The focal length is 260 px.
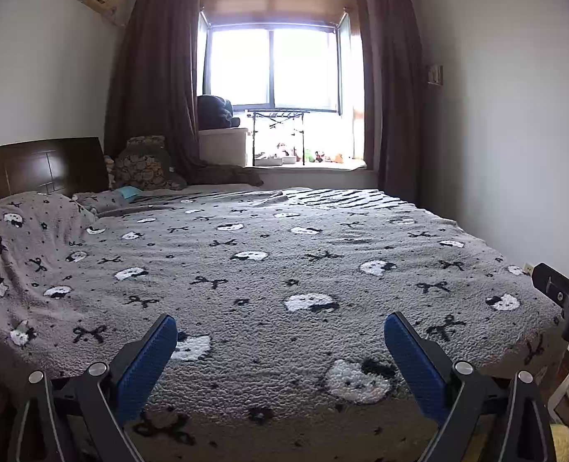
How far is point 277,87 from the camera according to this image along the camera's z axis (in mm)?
2327

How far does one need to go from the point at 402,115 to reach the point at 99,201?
6.816 ft

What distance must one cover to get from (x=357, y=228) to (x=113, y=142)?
185.9cm

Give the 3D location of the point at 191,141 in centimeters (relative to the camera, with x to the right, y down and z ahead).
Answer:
(-66.5, -64.9, 167.2)

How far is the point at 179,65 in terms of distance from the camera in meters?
1.441

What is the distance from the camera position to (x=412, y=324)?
35.5 cm

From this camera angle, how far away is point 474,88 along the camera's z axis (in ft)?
3.901

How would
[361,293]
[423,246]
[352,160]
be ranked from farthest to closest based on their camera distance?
[352,160] → [423,246] → [361,293]

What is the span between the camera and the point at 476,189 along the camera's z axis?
4.465 ft

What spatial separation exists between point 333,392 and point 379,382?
2.38 inches

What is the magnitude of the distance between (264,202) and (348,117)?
1.592 meters

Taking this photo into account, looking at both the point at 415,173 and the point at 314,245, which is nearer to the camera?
the point at 314,245

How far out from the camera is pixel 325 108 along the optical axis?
244.2cm

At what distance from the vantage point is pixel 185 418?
222 millimetres

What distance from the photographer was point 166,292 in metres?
0.471

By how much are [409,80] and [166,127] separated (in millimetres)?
1875

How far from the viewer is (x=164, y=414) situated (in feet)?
0.724

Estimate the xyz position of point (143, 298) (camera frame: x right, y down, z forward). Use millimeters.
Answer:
(-283, 132, 442)

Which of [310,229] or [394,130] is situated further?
[394,130]

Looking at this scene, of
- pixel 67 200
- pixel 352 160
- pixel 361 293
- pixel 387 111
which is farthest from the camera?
pixel 352 160

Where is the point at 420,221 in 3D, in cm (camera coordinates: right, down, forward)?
(52.5, -4.4, 88.6)

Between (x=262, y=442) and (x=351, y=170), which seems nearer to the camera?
(x=262, y=442)

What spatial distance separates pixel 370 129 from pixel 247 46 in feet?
5.224
